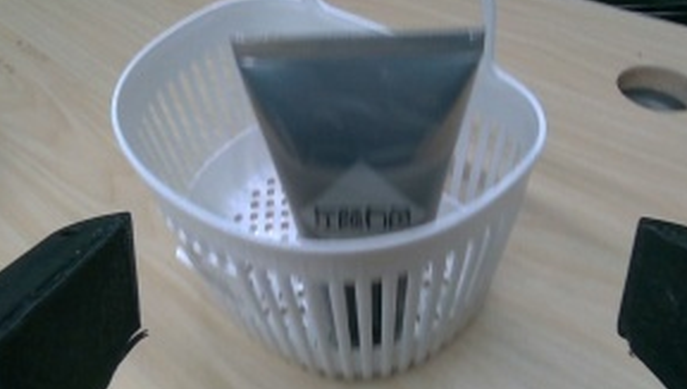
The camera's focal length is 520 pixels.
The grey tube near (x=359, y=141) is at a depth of 13 centimetres.
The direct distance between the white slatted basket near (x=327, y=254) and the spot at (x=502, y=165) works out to 9 centimetres.
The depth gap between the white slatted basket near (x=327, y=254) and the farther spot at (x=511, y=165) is 5 centimetres.
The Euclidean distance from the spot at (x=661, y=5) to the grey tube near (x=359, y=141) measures 187 centimetres.
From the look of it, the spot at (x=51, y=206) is 30 centimetres from the camera.
